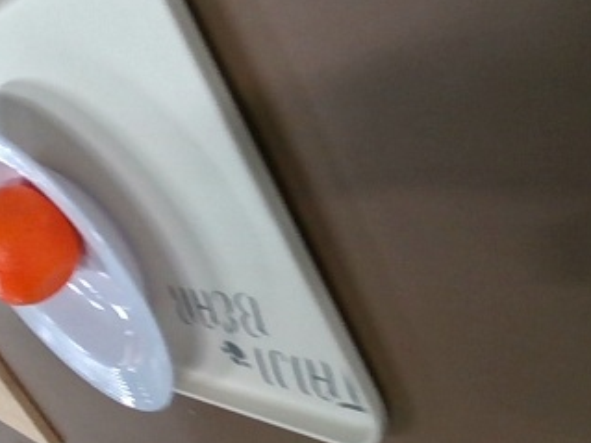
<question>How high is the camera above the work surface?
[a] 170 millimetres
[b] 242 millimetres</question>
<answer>a</answer>
